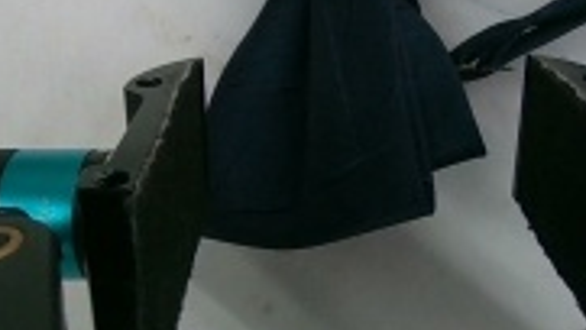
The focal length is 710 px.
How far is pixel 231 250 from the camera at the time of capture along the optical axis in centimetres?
13.1

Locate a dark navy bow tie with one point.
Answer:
(331,24)

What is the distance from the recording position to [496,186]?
0.407ft

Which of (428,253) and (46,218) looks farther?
(428,253)

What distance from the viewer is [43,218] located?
0.07 meters

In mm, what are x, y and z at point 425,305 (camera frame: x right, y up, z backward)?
(22, -23, -122)

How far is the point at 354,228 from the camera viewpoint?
0.333 ft

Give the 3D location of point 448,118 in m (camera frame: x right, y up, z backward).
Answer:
(0.023, 0.007, -0.102)

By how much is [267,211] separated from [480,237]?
0.134 ft

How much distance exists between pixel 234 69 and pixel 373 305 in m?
0.05

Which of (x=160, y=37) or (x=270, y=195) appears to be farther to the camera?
(x=160, y=37)

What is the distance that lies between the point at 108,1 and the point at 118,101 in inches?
0.92

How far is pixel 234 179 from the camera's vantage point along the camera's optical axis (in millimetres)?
112

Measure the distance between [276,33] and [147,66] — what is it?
0.04 meters

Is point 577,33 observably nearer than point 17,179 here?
No

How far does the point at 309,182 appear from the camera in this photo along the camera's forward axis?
0.10m

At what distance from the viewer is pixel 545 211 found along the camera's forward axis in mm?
93

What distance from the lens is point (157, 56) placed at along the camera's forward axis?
0.468ft
